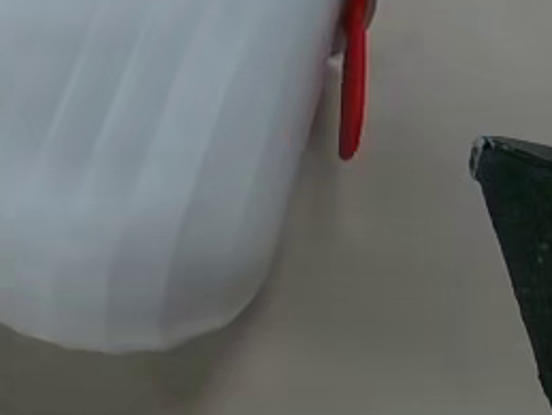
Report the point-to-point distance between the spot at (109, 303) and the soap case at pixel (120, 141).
~2.3 cm
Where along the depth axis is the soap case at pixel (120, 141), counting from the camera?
Around 11.8 cm.
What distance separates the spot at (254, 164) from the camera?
It's about 12.3 cm away.
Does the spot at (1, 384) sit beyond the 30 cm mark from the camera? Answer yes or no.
no
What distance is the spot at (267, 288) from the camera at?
About 14.5 cm.
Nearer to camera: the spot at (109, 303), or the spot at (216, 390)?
It looks like the spot at (109, 303) is nearer.
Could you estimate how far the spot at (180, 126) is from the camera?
Roughly 12.0 cm from the viewpoint.
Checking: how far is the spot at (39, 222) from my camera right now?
Maybe 11.4 cm.
